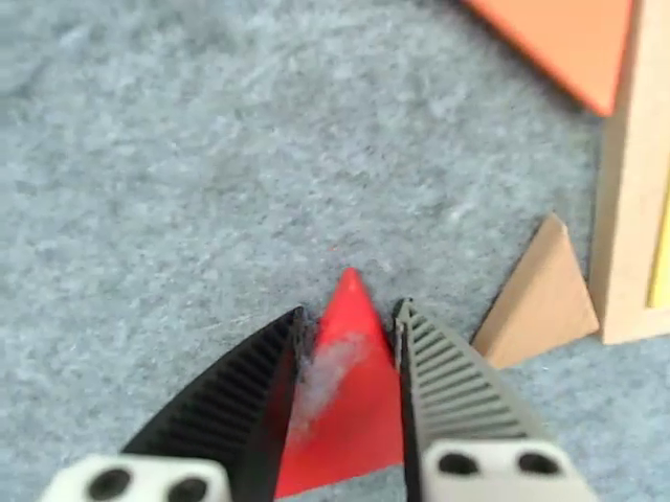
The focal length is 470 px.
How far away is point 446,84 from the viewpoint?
8.8 cm

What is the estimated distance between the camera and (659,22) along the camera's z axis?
0.245ft

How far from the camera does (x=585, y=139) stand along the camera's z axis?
3.76 inches

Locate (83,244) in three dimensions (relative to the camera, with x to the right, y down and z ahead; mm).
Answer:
(-54, -1, 102)

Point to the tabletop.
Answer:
(177,178)

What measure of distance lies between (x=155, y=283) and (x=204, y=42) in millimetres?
55

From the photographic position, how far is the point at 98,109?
0.087 metres

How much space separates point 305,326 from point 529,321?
5.3cm

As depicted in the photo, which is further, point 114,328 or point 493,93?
point 114,328

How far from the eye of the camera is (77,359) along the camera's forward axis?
121mm

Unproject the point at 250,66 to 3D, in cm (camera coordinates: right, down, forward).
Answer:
(-1.5, -3.3, 8.4)

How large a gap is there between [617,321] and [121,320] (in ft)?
0.385

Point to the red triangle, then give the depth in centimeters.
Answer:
(347,408), 12.1 centimeters

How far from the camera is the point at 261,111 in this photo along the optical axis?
89mm

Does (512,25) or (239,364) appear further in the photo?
(239,364)

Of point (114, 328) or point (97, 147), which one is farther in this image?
point (114, 328)

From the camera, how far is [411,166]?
0.318ft

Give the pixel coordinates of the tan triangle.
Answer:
[540,304]

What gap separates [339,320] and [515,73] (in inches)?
2.50

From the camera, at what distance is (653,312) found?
0.111 metres
